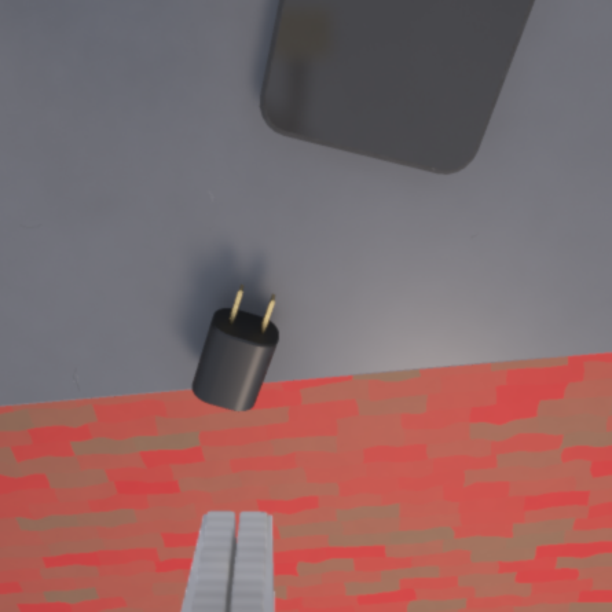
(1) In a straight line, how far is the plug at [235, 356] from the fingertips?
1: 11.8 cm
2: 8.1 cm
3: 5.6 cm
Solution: 2
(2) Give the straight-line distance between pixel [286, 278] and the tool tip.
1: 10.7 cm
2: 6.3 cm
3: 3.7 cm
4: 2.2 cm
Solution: 1
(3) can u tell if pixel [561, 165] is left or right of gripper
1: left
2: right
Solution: 2
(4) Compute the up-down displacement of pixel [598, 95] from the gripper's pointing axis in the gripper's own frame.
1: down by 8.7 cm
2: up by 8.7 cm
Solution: 2
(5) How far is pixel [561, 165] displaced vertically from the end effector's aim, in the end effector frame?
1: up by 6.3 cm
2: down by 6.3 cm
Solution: 1
